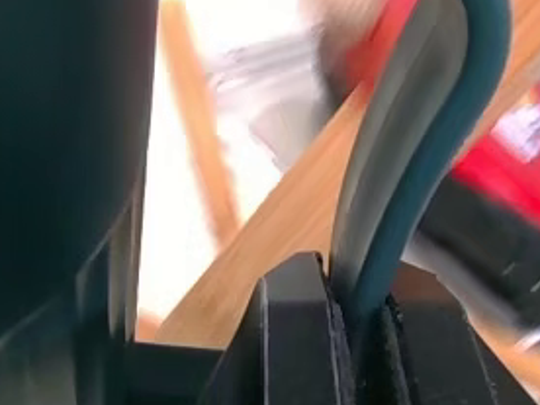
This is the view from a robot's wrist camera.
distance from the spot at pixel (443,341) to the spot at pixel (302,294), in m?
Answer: 0.015 m
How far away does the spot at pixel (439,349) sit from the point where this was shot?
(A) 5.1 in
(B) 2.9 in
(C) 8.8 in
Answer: B
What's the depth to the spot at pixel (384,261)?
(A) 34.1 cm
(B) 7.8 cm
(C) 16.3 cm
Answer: B
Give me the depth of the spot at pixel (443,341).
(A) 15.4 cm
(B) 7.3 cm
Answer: B
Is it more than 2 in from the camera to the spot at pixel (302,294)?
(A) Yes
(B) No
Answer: A
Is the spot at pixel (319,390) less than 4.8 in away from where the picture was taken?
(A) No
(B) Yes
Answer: B
